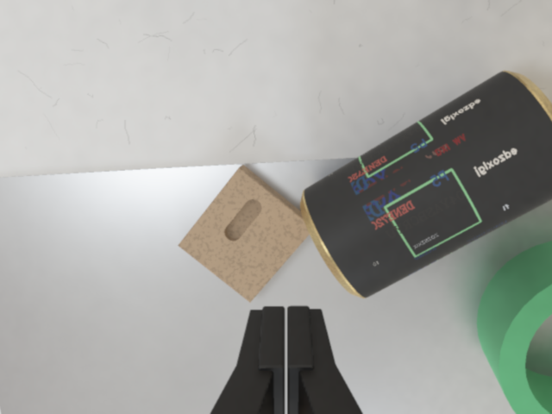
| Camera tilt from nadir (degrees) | 16 |
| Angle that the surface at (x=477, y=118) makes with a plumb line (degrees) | 45 |
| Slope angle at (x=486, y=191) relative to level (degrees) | 9 |
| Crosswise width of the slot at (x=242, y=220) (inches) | 0.4 |
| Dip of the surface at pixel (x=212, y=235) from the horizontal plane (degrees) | 0 |
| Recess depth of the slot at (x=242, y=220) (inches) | 0.2 |
